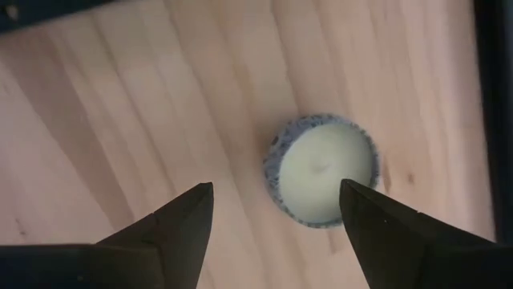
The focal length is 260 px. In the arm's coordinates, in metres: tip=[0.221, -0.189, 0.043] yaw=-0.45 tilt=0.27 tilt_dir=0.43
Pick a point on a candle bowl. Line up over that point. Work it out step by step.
Candle bowl: at (323, 152)
Where the gripper would land: (263, 171)
Gap right in the picture ≈ 0.032 m
Gap up in the picture ≈ 0.010 m
Picture right, in the arm's axes = (cos(yaw), sin(yaw)) = (cos(-0.45), sin(-0.45)) = (0.900, -0.435)
Picture up, in the arm's axes = (-sin(yaw), cos(yaw)) = (0.435, 0.900)
Move = gap right × picture right + gap up × picture up = 0.032 × (0.900, -0.435) + 0.010 × (0.435, 0.900) = (0.033, -0.005) m
Goal = tip + move = (0.221, -0.189) + (0.033, -0.005) = (0.254, -0.194) m
Length of the move = √(0.033² + (-0.005)²) = 0.033 m
Lined up before the move (within 0.02 m)? 0.033 ≥ 0.02, so no
